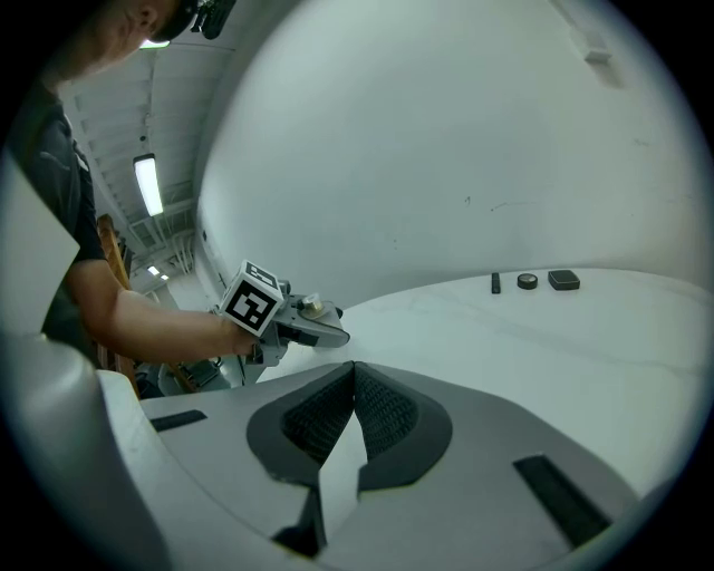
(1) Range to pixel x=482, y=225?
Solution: It's 38.1 cm away.
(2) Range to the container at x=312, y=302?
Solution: It's 27.4 cm away.
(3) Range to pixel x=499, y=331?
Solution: It's 24.5 cm away.
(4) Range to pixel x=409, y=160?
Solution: It's 40.3 cm away.
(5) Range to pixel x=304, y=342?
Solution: It's 24.2 cm away.
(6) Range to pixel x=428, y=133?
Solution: It's 34.0 cm away.
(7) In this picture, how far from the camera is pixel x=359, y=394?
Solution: About 9.6 cm.
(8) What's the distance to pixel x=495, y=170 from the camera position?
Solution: Looks like 29.9 cm.
